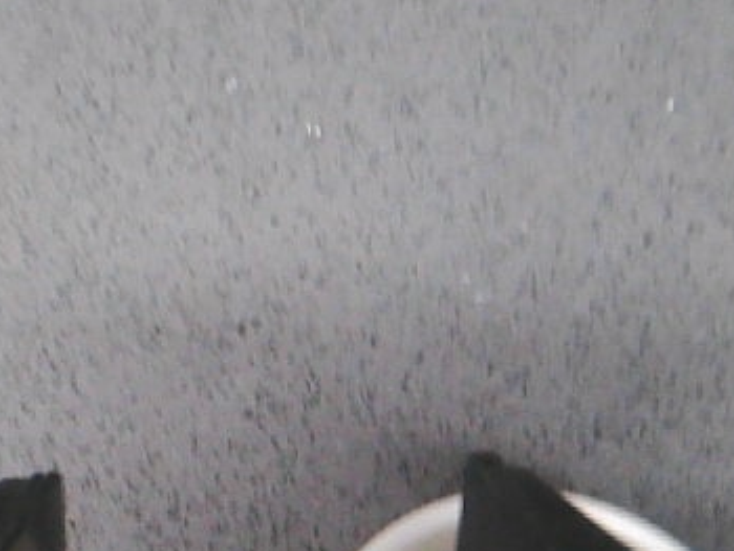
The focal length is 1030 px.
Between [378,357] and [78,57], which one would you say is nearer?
[378,357]

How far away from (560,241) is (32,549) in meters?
0.251

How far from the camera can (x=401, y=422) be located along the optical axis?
314mm

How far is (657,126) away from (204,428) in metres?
0.173

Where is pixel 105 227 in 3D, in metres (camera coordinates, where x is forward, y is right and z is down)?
(0.341, -0.088, -0.016)

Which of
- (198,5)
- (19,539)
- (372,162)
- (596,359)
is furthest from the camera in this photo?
(198,5)

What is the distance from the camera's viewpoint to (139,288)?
1.092 ft

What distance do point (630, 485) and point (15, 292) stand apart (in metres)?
0.202

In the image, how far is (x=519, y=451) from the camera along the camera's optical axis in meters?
0.310

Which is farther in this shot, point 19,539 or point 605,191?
point 605,191

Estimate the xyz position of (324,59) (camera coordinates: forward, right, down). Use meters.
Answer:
(0.357, -0.015, -0.074)

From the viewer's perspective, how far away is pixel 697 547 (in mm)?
299

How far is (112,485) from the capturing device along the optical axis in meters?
0.312

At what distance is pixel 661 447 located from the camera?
0.309m

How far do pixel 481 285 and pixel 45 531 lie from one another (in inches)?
9.20

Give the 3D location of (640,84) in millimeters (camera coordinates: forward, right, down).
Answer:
(347, 87, -61)

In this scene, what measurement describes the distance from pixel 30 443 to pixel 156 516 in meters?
0.048

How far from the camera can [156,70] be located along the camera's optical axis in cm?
35.9

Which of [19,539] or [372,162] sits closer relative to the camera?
[19,539]

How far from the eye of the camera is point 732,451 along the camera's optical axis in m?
0.307

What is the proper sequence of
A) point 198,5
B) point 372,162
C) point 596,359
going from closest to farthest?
point 596,359 → point 372,162 → point 198,5

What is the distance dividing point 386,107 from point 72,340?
130 millimetres

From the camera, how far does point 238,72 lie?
35.7 cm
